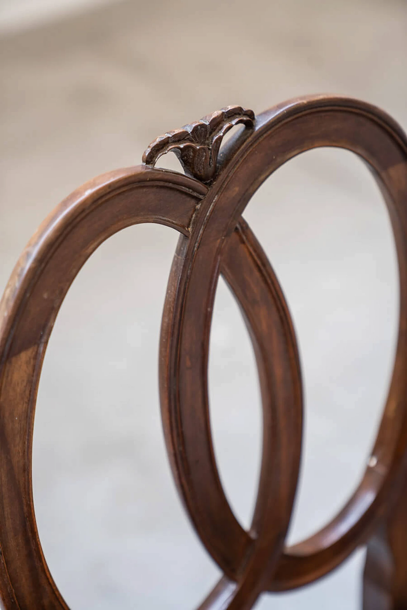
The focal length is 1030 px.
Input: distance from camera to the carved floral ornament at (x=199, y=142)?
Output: 73.2 centimeters
